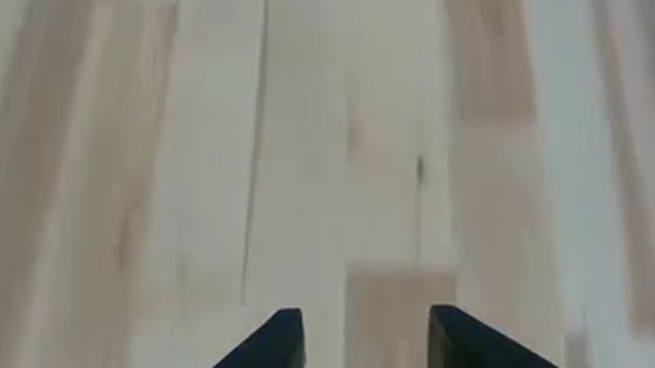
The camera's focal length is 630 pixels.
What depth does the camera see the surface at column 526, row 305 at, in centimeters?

26 cm.

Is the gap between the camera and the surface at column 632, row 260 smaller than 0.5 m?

Yes.

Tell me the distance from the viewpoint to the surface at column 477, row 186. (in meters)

0.29 m.

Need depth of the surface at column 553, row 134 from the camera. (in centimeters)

30 cm.

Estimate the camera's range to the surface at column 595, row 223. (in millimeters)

279 mm.

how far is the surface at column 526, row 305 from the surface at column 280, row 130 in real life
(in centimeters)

13 cm.

